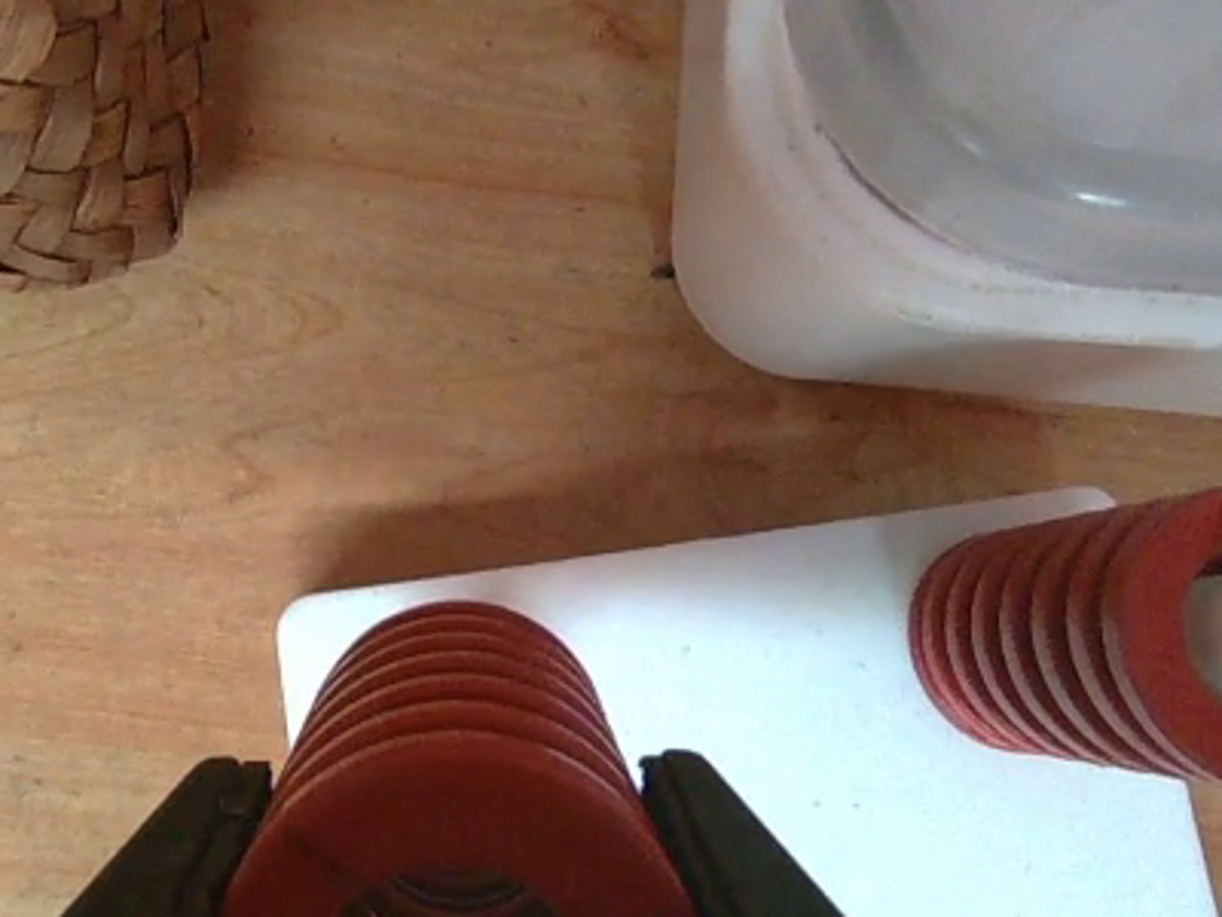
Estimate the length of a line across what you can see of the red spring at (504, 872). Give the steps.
Actual span ≈ 2.7 cm
Endpoints: (239, 872), (673, 872)
Span in the image = 673 − 239 = 434 px
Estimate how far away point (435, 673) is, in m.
0.095
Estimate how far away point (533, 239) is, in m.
0.187
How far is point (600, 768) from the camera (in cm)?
8.4
